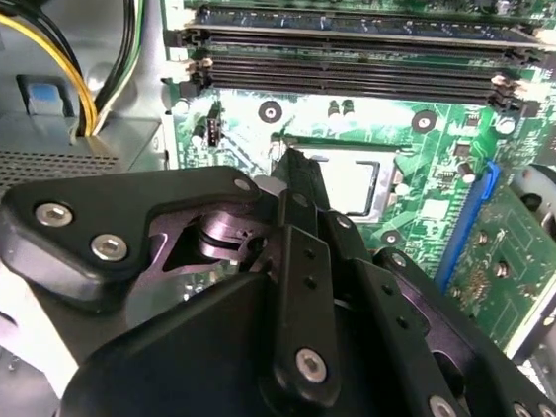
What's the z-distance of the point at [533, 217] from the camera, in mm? about 164 mm
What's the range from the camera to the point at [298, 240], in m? about 0.097 m
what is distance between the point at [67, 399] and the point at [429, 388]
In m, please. about 0.058 m
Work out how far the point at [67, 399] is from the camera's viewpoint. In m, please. about 0.051 m
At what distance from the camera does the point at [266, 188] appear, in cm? about 13.2 cm
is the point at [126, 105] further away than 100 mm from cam yes
